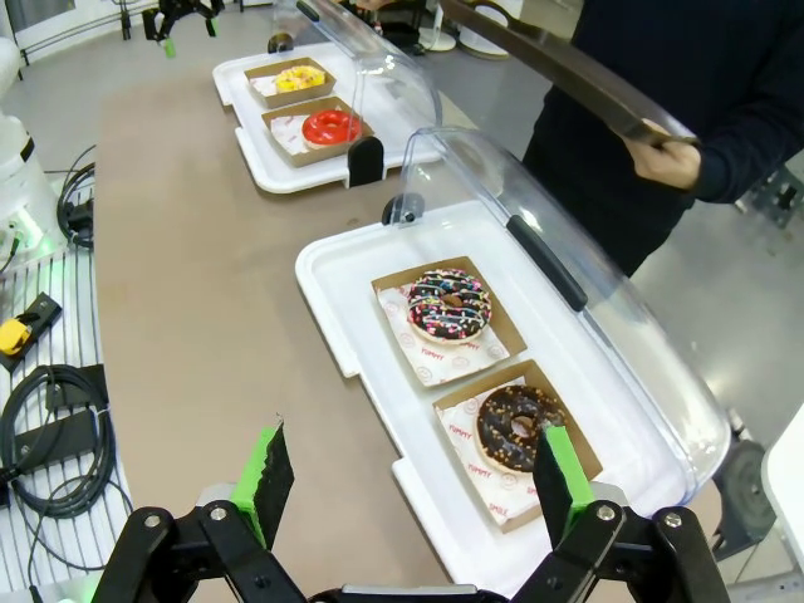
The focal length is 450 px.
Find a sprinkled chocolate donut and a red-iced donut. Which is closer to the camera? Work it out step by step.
Sprinkled chocolate donut: pixel (447, 300), depth: about 49.7 cm
Red-iced donut: pixel (331, 126), depth: about 66.7 cm
Compare the depths: 49.7 < 66.7
Answer: sprinkled chocolate donut
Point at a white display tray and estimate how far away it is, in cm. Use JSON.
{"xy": [339, 266], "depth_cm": 53.9}
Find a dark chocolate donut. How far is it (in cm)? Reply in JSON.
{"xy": [520, 402], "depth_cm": 44.5}
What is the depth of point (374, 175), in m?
0.643
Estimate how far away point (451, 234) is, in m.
0.595
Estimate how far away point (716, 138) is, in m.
0.434
